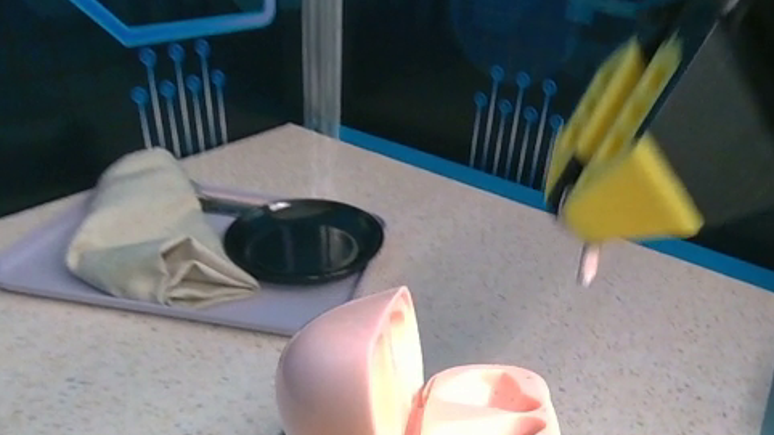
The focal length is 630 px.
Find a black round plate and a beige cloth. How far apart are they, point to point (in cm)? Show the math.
Black round plate: at (309, 239), depth: about 61.3 cm
Beige cloth: at (145, 244), depth: about 50.5 cm
Gap in the image plane: about 10.5 cm
Depth gap = 61.3 - 50.5 = 10.8 cm
Total distance = sqrt(gap in the image plane^2 + depth gap^2) = sqrt(10.5^2 + 10.8^2) = 15.1 cm
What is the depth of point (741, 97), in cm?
18.0
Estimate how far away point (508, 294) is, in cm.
60.6
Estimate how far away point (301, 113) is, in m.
0.919
